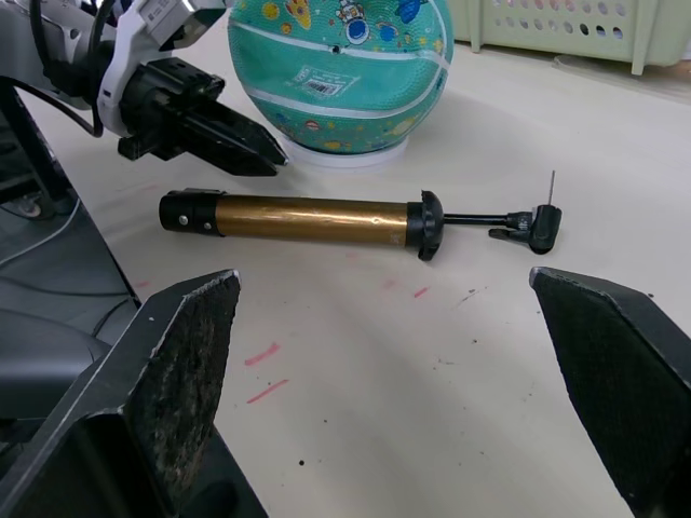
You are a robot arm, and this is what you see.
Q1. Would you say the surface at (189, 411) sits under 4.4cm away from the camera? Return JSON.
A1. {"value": false}

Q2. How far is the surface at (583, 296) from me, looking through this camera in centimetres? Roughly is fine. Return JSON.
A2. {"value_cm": 8}

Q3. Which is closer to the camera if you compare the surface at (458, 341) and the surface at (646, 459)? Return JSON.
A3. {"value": "surface at (646, 459)"}

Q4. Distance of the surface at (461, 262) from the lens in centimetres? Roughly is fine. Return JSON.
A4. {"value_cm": 26}

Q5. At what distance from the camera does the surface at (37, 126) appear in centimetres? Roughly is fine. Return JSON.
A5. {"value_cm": 44}

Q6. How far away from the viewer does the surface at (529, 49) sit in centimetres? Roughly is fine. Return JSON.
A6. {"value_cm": 56}

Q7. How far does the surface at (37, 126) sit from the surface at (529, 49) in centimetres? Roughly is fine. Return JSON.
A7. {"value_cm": 60}

